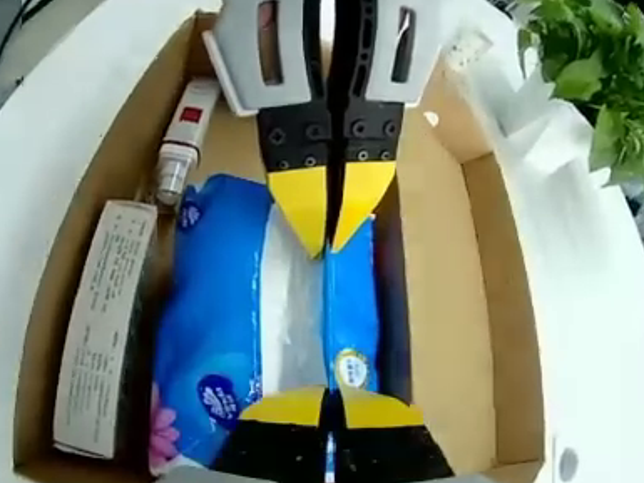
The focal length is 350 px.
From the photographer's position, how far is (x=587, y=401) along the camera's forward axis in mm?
304

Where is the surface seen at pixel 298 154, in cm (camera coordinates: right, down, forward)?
(-0.8, -2.8, 11.2)

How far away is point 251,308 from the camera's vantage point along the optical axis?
0.128 m

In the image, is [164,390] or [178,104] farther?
[178,104]

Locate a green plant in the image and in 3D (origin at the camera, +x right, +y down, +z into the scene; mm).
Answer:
[599, 72], at (324, -193, 281)

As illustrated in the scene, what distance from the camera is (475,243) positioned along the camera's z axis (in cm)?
30.1

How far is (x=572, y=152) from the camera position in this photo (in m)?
0.432

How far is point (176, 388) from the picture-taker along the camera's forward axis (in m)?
0.111

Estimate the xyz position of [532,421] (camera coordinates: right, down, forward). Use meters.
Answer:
(0.157, 0.140, 0.207)

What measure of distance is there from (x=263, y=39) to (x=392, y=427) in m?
0.115

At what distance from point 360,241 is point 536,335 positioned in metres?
0.186

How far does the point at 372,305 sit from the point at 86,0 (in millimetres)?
2286

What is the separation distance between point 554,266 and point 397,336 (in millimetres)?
348

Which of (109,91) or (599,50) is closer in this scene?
(109,91)

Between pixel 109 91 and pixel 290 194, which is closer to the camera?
pixel 290 194

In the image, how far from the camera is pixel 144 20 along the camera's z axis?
1.010 feet

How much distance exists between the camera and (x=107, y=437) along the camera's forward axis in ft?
0.344

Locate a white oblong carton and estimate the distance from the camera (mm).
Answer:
(101,326), 124 mm

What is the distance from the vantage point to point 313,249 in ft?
0.462

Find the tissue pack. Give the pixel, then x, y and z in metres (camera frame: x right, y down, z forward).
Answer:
[209, 343], at (-0.040, 0.037, 0.118)

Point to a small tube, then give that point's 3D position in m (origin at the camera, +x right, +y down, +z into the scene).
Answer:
(178, 149), at (-0.096, -0.060, 0.216)
